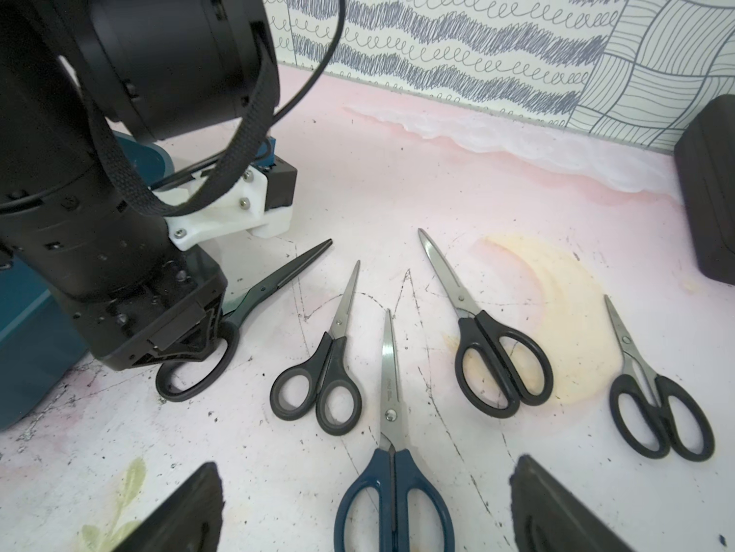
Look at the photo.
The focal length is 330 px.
In the pointing direction, the distance still to close between the jaws and the blue-handled scissors at column 391, row 473 is 7 cm.
With respect to the fingers, the blue-handled scissors at column 391, row 473 is located on the right.
